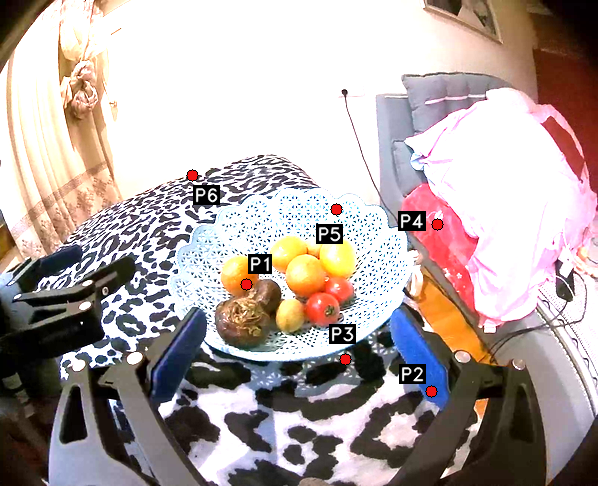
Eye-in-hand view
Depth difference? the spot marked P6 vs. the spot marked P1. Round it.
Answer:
Roughly 38 centimetres
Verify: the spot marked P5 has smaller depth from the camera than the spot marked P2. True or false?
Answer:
False
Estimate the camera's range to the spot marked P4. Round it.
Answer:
Roughly 94 centimetres
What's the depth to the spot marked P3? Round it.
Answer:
Roughly 16 centimetres
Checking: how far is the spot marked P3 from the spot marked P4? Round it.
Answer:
Roughly 102 centimetres
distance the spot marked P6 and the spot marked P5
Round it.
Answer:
Roughly 50 centimetres
